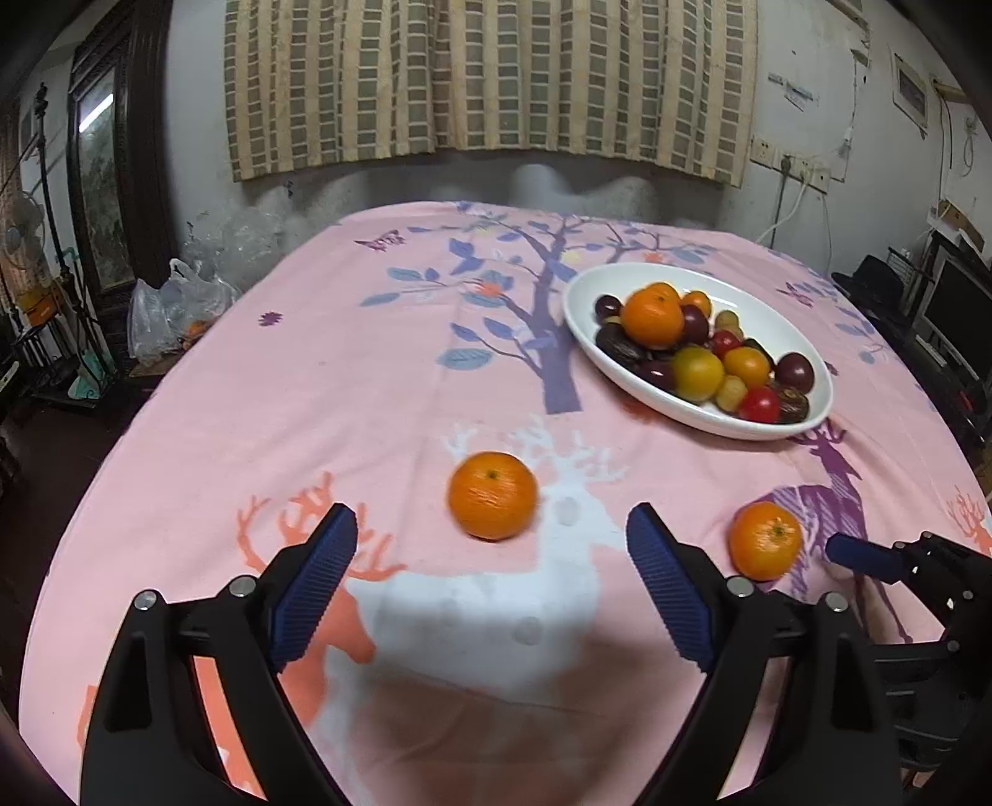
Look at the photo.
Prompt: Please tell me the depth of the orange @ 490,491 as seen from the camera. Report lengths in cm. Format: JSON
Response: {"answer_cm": 17.2}

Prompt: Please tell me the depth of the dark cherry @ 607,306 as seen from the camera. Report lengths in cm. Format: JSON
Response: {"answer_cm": 30.5}

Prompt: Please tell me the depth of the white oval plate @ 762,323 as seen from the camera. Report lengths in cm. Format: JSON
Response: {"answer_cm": 32.0}

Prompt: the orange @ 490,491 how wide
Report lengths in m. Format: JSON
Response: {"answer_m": 0.043}

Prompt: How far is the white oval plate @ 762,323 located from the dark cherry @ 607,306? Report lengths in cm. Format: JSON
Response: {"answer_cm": 18.8}

